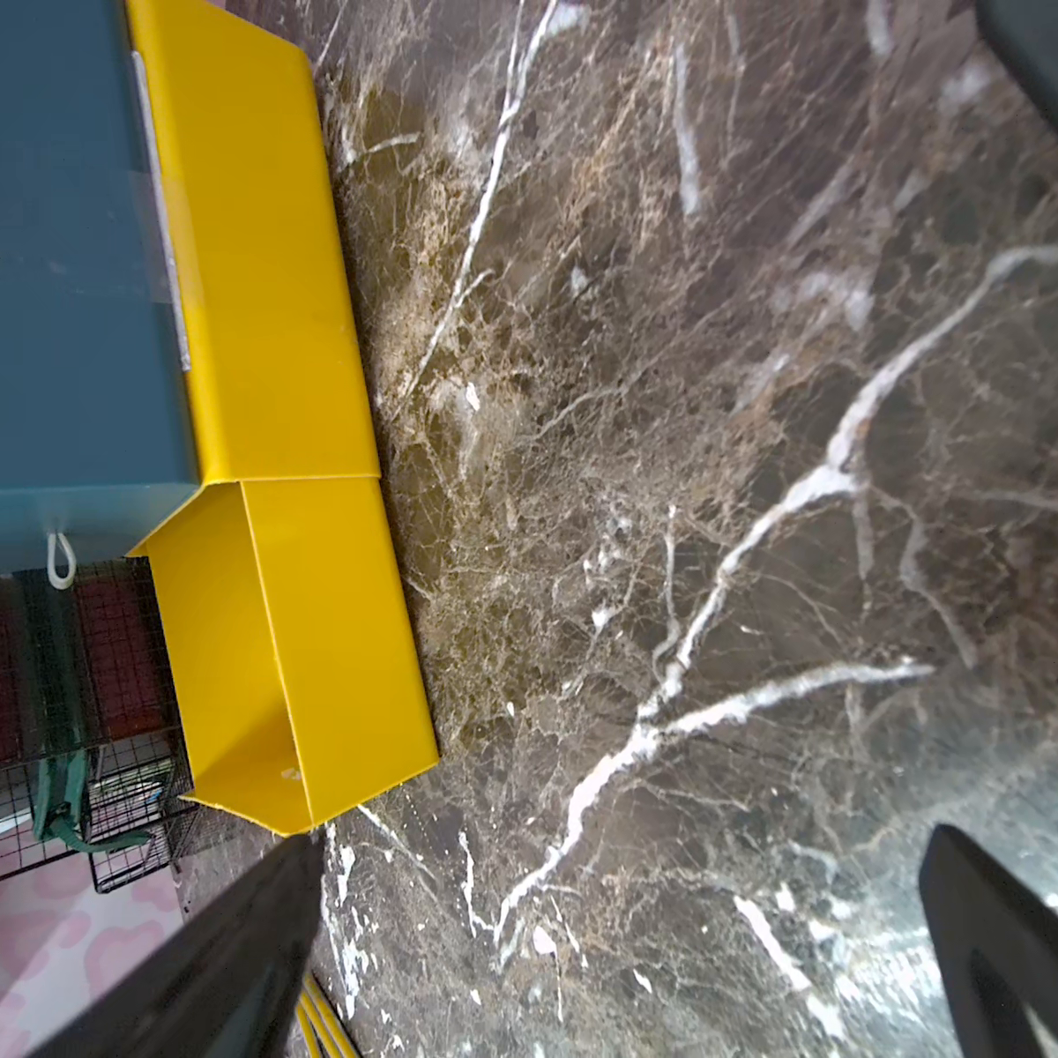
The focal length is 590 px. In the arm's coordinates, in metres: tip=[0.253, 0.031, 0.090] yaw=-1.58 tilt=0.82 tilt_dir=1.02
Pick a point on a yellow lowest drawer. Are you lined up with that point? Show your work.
Yellow lowest drawer: at (307, 725)
Spot straight below the gripper: (823, 721)
Error right in the image ≈ -0.185 m
Error up in the image ≈ -0.034 m
Image right, in the arm's axes = (cos(yaw), sin(yaw)) = (cos(-1.58), sin(-1.58)) = (-0.009, -1.000)
Image up, in the arm's axes = (-sin(yaw), cos(yaw)) = (1.000, -0.009)
Move = error right · image right + error up · image up = -0.185 · (-0.009, -1.000) + (-0.034) · (1.000, -0.009) = (-0.032, 0.185) m
Goal = tip + move = (0.253, 0.031) + (-0.032, 0.185) = (0.221, 0.216) m
Distance to move = √((-0.032)² + 0.185²) = 0.188 m
Lined up (within 0.02 m)? 0.188 ≥ 0.02, so no
